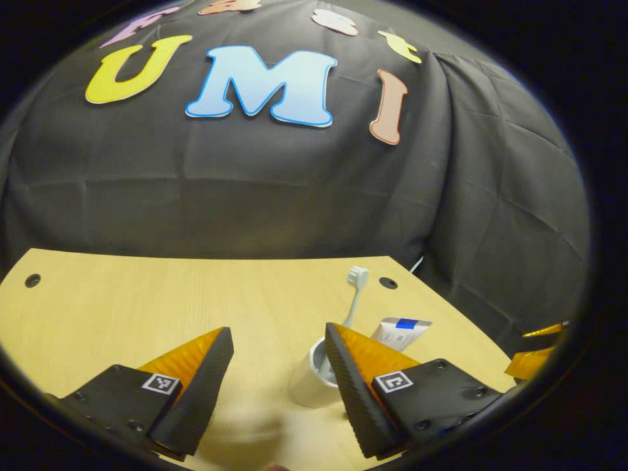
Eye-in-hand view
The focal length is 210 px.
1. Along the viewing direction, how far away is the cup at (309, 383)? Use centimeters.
Its depth is about 16.3 centimeters.
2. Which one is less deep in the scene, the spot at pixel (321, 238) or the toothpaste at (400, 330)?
That's the toothpaste at (400, 330).
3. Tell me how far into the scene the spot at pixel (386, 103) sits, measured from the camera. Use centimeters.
About 56.6 centimeters.
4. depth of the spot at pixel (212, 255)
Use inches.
Roughly 22.9 inches from the viewpoint.
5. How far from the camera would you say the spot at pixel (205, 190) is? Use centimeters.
The camera is 48.8 centimeters from the spot at pixel (205, 190).
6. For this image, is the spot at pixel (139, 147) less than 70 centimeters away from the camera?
Yes.
